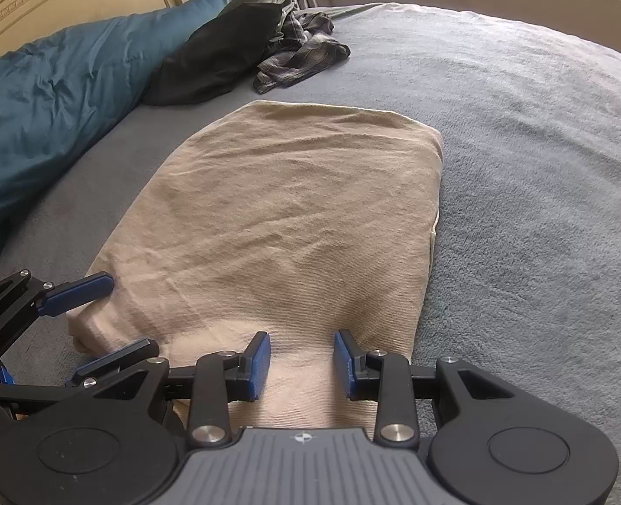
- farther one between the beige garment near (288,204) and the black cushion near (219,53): black cushion
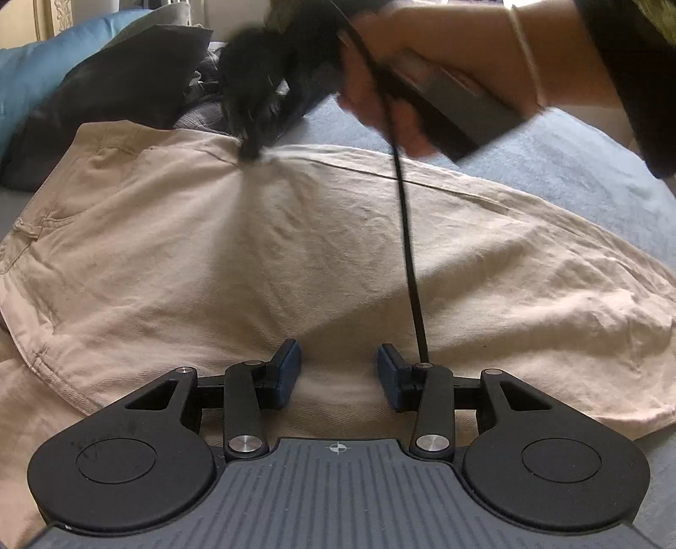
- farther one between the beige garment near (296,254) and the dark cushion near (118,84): dark cushion
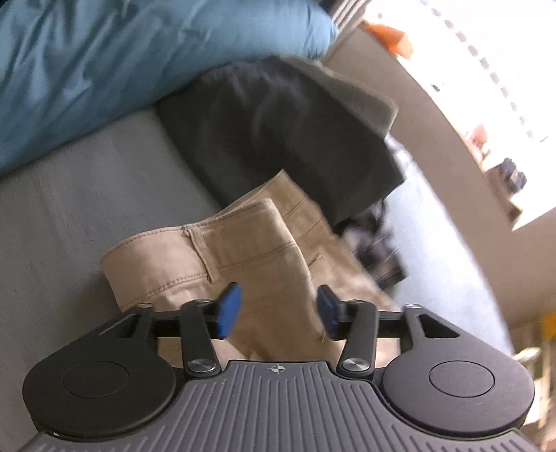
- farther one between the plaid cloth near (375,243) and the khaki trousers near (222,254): plaid cloth
